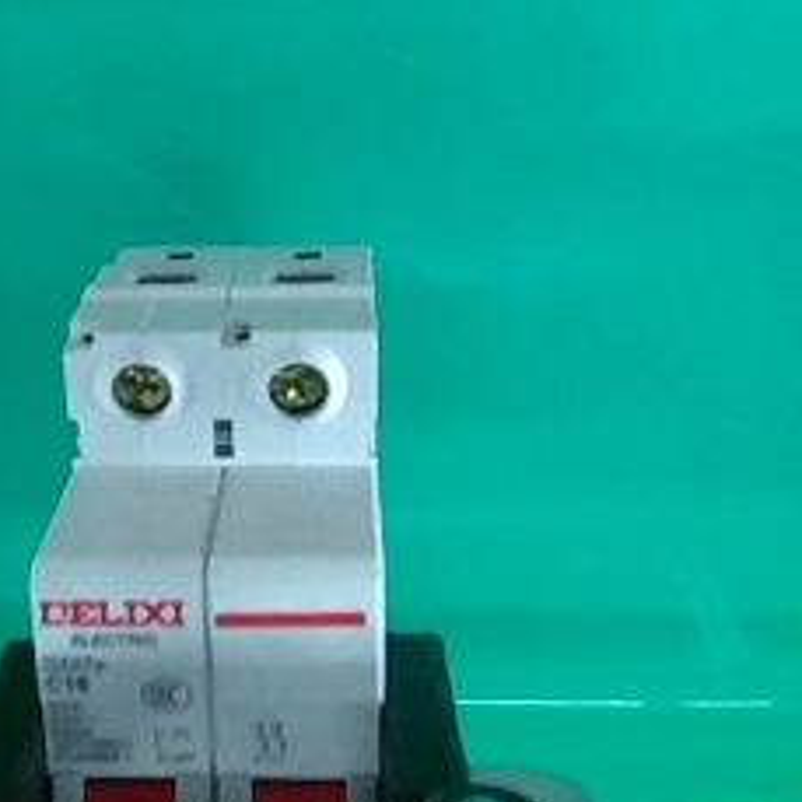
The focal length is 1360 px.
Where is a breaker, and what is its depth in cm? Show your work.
Pixel: (211, 579)
Edge pixels: (33, 607), (383, 607)
Span in pixels = 383 − 33 = 350 px
True span ≈ 3.5 cm
Distance = focal length × true span ÷ span in pixels = 1360 × 3.5 ÷ 350 = 13.6 cm
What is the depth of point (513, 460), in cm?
29.5
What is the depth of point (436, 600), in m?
0.306
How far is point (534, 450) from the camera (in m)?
0.294
